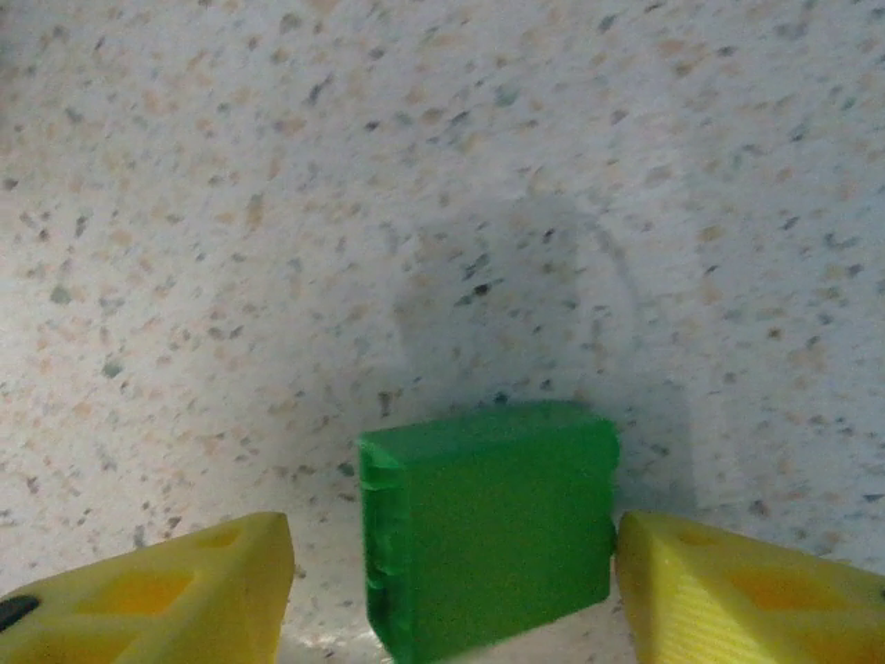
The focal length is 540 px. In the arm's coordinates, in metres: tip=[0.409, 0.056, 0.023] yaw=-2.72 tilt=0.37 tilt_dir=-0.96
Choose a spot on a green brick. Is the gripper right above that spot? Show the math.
Green brick: at (487, 523)
Spot straight below the gripper: (452, 538)
Gap right in the image ≈ 0.006 m
Gap up in the image ≈ 0.007 m
Image right, in the arm's axes = (cos(yaw), sin(yaw)) = (cos(-2.72), sin(-2.72)) = (-0.912, -0.409)
Image up, in the arm's axes = (-sin(yaw), cos(yaw)) = (0.409, -0.912)
Move = gap right × image right + gap up × image up = 0.006 × (-0.912, -0.409) + 0.007 × (0.409, -0.912) = (-0.003, -0.009) m
New position = tip + move = (0.409, 0.056) + (-0.003, -0.009) = (0.406, 0.047) m
Length of the move = √((-0.003)² + (-0.009)²) = 0.009 m
Lined up (within 0.02 m)? 0.009 < 0.02, so yes
